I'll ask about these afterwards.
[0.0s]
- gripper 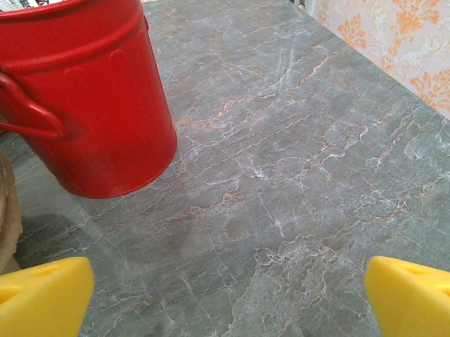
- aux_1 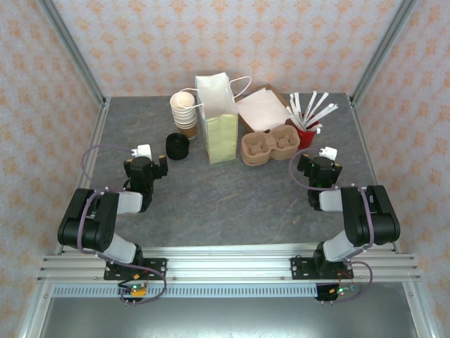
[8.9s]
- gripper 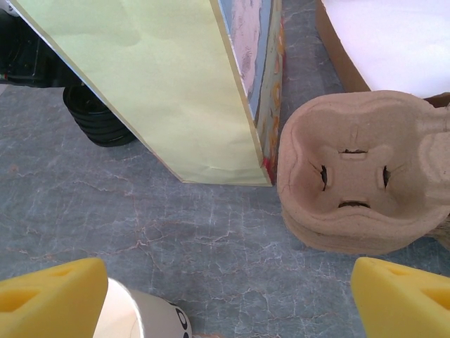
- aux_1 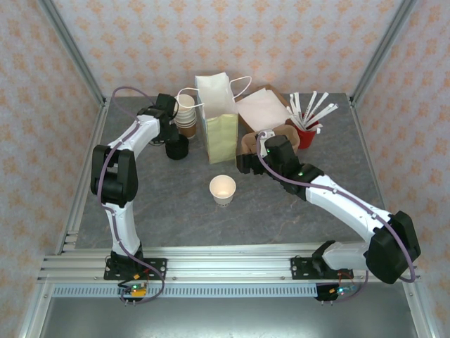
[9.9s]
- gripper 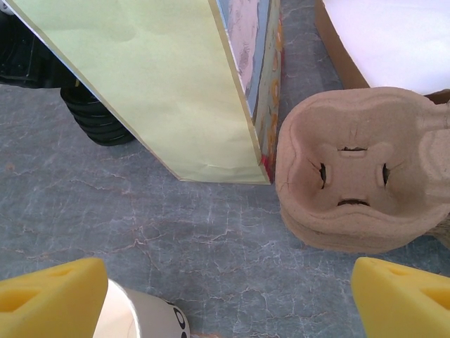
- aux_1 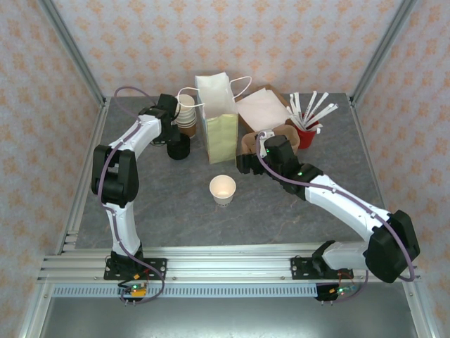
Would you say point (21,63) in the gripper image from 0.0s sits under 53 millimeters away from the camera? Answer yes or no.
no

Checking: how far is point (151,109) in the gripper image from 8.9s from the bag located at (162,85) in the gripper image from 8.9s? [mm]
31 millimeters

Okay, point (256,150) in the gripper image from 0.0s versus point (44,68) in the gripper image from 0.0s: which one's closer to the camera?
point (44,68) in the gripper image from 0.0s

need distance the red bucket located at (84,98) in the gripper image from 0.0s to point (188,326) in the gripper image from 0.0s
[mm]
119 millimeters

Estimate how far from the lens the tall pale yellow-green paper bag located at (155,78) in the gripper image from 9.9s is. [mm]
176 millimeters

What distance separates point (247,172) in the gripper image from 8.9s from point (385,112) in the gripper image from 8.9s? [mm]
127 millimeters

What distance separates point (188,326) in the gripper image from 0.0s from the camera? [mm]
134 millimeters

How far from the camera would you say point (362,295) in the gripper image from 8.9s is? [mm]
87 millimeters

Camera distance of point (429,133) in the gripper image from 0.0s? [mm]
215 millimeters

